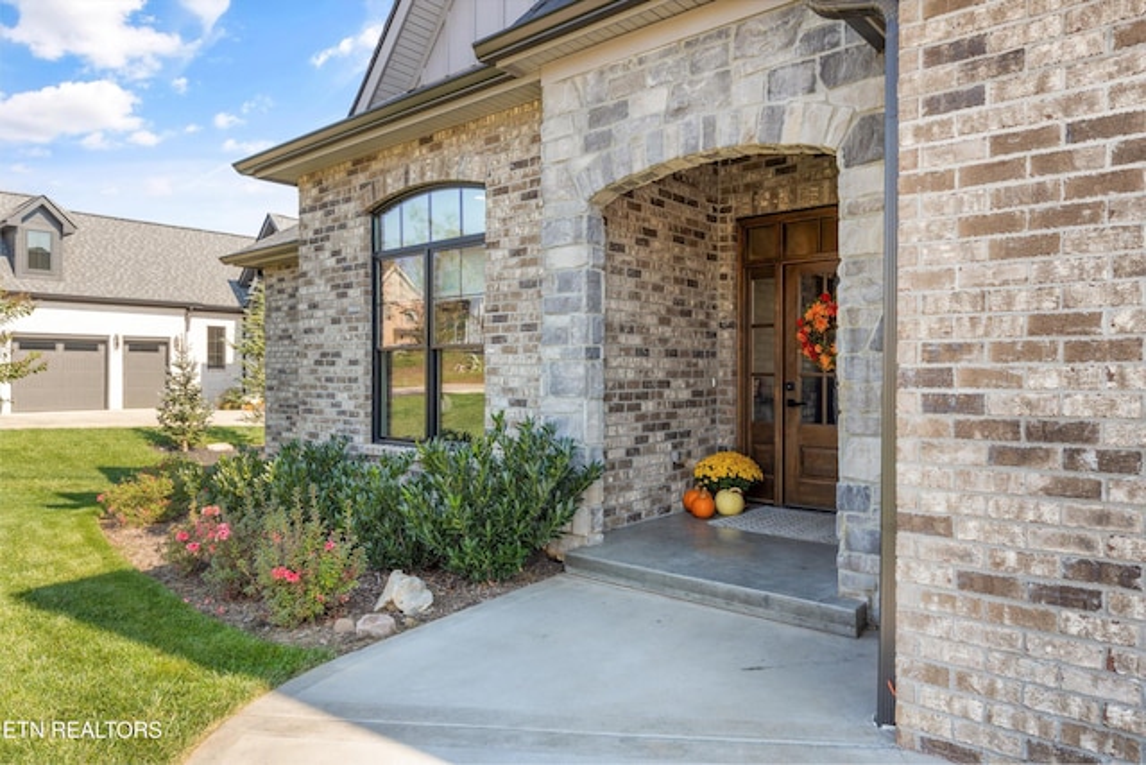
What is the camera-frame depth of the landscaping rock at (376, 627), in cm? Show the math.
Opposite edges: (355, 625), (397, 625)
True span across the view ≈ 23.9 cm
Span in the image = 397 - 355 = 42 px
Focal length ≈ 720 px
Distance from the camera = focal length · true span / span in the image = 720 · 23.9 / 42 = 409.7 cm
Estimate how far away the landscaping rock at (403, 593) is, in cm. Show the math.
Opposite edges: (374, 605), (433, 605)
True span across the view ≈ 36.3 cm
Span in the image = 433 - 374 = 59 px
Distance from the camera = focal length · true span / span in the image = 720 · 36.3 / 59 = 443.0 cm
